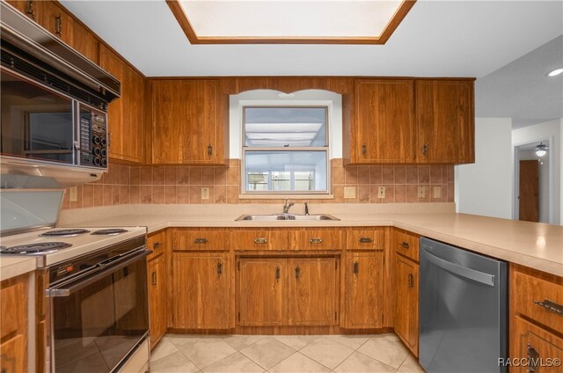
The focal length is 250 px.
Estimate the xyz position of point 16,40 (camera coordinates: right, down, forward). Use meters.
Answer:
(-1.01, -0.56, 0.96)

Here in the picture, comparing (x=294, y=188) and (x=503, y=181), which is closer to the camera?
(x=294, y=188)

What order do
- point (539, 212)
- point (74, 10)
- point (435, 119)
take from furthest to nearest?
point (539, 212) → point (435, 119) → point (74, 10)

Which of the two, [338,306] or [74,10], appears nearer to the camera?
[74,10]

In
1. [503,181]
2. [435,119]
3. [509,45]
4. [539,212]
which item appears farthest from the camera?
[539,212]

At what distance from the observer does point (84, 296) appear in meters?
1.09

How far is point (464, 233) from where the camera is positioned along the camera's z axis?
1.35 metres

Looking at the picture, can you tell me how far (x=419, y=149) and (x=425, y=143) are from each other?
8 centimetres

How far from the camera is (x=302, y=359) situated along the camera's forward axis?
67.8 inches

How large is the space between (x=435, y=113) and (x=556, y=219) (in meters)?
4.99

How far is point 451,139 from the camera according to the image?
7.42 ft

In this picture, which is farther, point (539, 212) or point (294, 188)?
point (539, 212)

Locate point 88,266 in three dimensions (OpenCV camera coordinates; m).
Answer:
(-0.85, 0.35, 1.11)

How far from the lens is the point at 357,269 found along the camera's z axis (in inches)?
77.3

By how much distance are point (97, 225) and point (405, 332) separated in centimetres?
226

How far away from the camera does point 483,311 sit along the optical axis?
1.11 metres

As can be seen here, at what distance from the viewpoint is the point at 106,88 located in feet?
4.78

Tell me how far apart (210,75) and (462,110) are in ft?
7.40

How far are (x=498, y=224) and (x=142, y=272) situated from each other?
227cm

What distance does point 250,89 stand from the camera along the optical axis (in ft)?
7.45

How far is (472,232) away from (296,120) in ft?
6.28

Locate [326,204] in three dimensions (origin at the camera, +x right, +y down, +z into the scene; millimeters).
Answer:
(444, 177, 2480)

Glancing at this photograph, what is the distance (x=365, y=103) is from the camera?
7.34ft
